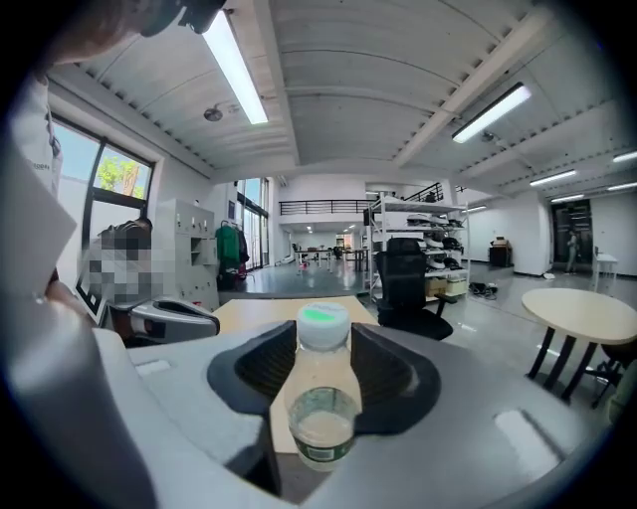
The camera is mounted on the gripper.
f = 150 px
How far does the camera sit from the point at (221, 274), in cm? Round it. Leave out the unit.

289

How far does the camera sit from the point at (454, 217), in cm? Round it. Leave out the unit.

254

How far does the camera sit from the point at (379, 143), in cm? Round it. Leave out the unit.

208

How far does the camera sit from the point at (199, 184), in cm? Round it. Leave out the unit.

223

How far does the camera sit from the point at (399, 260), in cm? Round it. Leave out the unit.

128

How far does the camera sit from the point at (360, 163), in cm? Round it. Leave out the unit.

258

